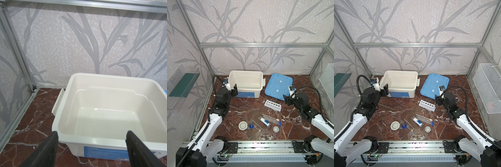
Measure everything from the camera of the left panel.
the white bin seen at <103, 142> left-right relation to gripper: right
the white bin seen at <103, 142> forward offset from fingertips along the gripper's pointing direction: 56 millimeters
